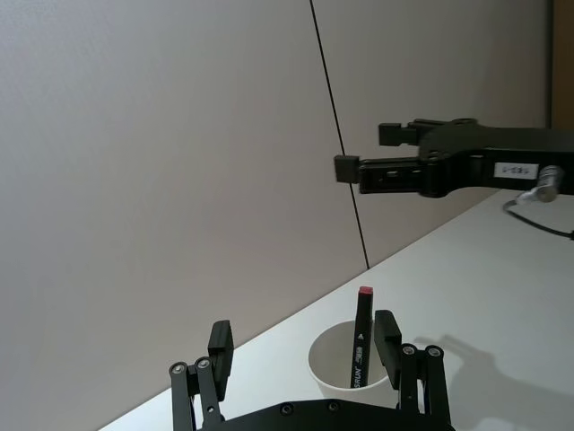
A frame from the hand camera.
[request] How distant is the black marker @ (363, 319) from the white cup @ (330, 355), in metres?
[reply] about 0.050 meters
